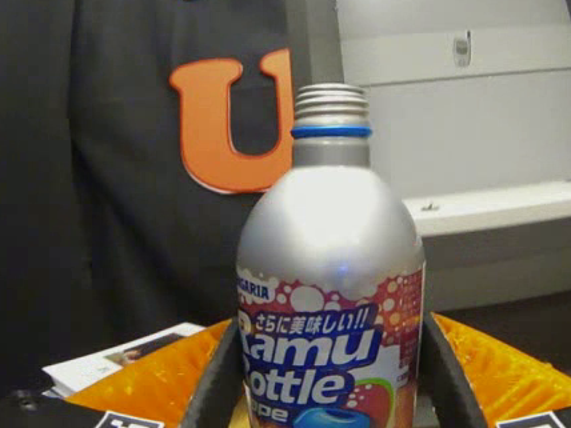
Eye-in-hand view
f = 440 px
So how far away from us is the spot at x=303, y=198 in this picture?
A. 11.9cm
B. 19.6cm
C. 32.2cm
A
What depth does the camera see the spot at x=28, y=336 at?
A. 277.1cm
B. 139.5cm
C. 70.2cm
C
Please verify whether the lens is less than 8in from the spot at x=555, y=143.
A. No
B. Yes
A
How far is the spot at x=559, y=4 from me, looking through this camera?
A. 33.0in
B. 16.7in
B
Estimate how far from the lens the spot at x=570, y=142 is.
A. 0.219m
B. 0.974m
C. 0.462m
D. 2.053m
C
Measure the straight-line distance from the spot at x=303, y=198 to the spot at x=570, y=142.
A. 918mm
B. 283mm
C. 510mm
C
